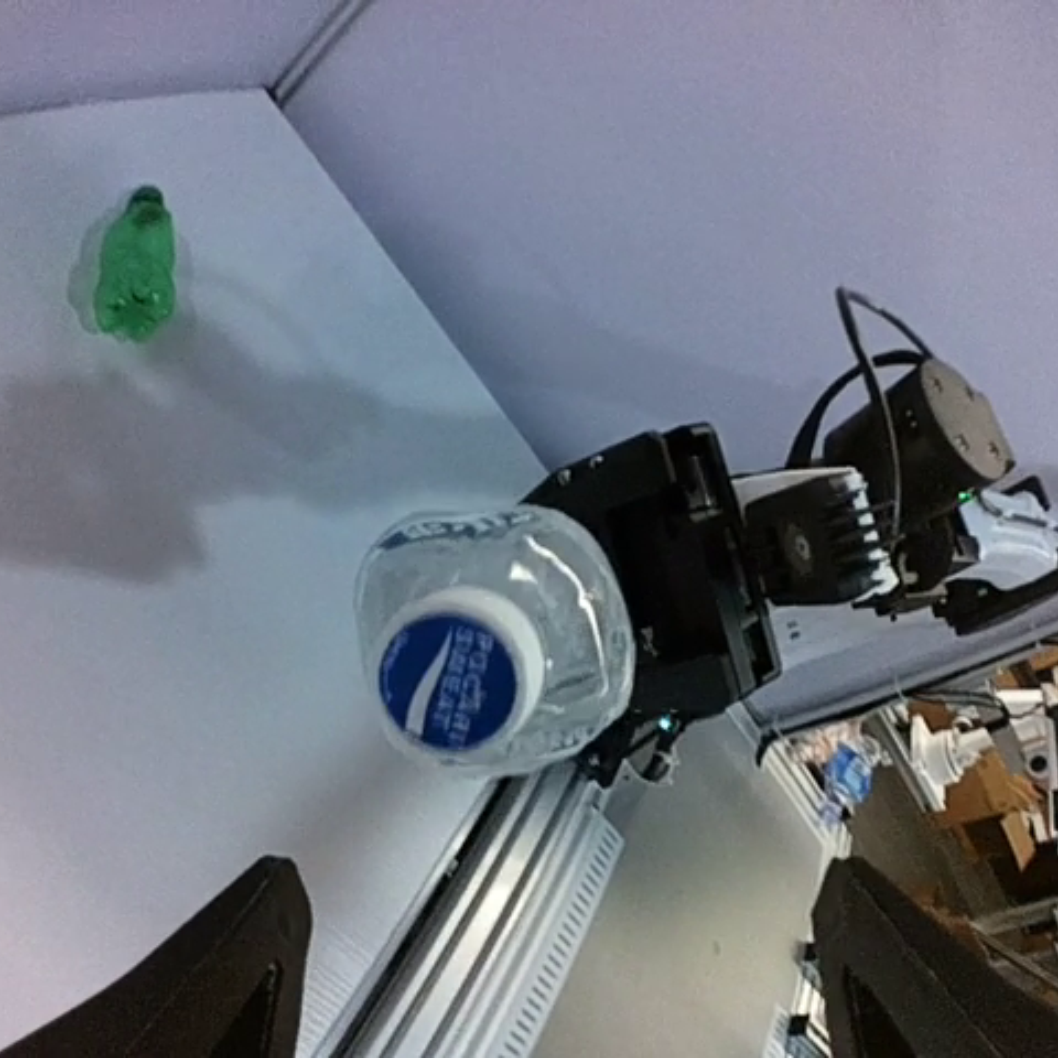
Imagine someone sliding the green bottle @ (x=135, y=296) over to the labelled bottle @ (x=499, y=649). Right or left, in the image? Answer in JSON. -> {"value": "right"}
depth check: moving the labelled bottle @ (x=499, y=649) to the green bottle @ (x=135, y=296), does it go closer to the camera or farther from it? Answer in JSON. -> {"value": "farther"}
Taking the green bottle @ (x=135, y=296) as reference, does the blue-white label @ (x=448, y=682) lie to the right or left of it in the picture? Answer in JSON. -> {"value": "right"}
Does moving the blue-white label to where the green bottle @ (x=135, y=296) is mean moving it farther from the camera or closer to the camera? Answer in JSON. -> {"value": "farther"}
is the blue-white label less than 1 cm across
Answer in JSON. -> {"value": false}
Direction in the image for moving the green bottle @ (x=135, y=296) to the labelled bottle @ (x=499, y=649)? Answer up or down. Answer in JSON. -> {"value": "down"}
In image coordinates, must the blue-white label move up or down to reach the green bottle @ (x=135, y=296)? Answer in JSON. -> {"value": "up"}
